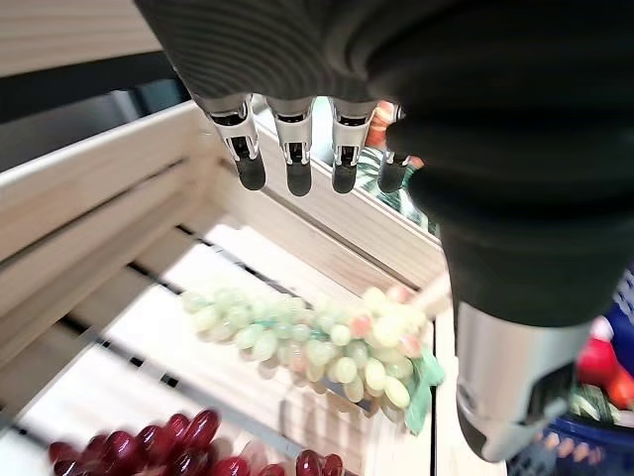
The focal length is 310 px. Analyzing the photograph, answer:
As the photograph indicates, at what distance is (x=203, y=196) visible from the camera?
1.317ft

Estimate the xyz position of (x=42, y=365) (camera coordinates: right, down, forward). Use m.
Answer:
(-0.222, 0.085, 0.244)

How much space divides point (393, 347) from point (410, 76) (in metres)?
0.296

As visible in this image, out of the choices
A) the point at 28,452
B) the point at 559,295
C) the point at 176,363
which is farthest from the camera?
the point at 176,363

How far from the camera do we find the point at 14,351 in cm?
23.5

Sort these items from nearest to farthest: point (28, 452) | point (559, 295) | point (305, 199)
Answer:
point (559, 295) → point (28, 452) → point (305, 199)

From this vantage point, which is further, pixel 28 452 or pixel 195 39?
pixel 28 452

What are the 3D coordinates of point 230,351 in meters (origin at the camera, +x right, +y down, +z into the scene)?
(-0.093, 0.093, 0.309)

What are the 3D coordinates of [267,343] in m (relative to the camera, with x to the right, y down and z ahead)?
(-0.058, 0.089, 0.321)

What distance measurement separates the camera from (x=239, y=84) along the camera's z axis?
0.262 feet

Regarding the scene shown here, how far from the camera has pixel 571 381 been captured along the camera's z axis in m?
0.071

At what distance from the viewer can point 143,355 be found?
279mm

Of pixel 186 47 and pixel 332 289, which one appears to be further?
pixel 332 289

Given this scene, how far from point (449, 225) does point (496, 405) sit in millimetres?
45

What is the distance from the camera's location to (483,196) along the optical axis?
0.189 ft

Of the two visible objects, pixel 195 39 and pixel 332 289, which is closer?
pixel 195 39

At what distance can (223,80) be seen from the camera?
0.079 meters

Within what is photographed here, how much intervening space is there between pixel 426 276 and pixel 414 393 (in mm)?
146

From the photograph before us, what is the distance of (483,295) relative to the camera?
0.065 metres

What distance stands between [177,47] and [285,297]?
1.072 ft

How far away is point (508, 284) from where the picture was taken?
0.200 feet

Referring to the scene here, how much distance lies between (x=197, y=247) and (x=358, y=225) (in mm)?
199
